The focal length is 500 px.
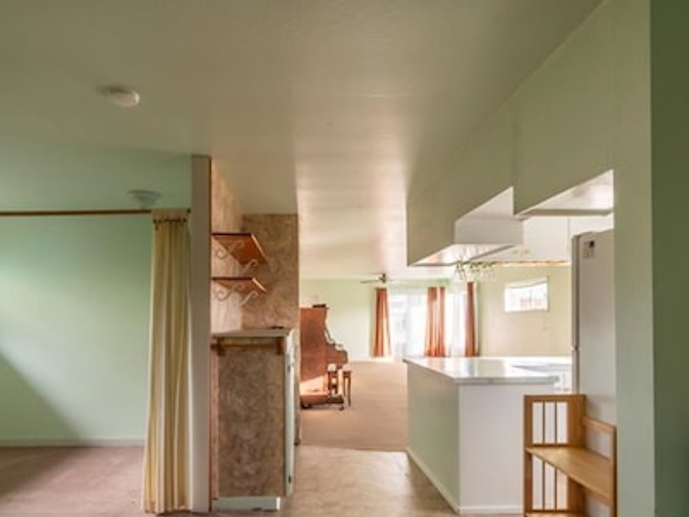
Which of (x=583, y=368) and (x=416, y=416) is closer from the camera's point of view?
(x=583, y=368)

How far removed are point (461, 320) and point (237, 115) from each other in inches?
357

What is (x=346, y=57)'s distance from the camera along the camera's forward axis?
6.55 ft

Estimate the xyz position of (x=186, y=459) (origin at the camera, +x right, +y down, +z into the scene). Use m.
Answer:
(-1.04, 1.32, 3.04)

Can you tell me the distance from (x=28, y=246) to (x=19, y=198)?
2.44 feet

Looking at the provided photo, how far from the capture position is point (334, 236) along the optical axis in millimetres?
6105

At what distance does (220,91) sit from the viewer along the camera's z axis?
2.26 metres

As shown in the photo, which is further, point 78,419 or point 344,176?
point 78,419

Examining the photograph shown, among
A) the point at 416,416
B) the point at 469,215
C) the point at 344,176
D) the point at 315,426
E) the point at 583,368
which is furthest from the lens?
the point at 315,426

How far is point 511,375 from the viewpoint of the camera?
3.27 metres

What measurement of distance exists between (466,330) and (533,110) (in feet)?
28.7

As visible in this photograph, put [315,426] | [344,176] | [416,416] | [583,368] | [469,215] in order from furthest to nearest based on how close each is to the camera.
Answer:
[315,426]
[416,416]
[344,176]
[469,215]
[583,368]

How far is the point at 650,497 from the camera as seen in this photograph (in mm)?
1421

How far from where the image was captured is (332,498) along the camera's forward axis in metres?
3.32

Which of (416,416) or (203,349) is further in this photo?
(416,416)

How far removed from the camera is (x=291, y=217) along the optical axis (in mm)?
4965

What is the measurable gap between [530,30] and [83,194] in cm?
362

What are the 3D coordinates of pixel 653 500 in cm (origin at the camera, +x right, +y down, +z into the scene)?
(86, 69, 141)

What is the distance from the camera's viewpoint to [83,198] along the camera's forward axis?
4216mm

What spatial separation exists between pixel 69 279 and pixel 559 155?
14.6ft

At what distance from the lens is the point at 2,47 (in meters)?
1.82

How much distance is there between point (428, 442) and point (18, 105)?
11.4 ft

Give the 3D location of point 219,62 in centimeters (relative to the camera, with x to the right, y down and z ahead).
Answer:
(-50, -76, 200)
